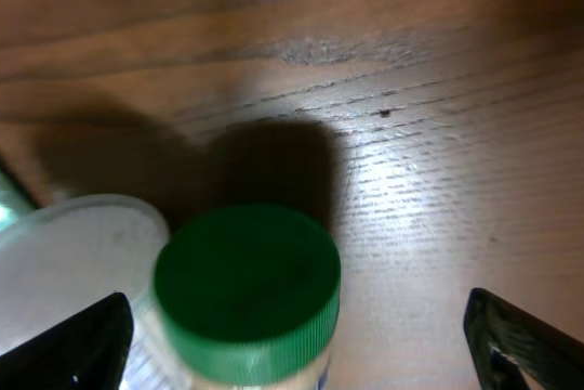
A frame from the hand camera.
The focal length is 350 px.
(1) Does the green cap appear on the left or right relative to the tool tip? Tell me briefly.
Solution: Left, judging by the image.
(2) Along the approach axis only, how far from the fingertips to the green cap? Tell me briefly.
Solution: Approx. 2.5 centimetres.
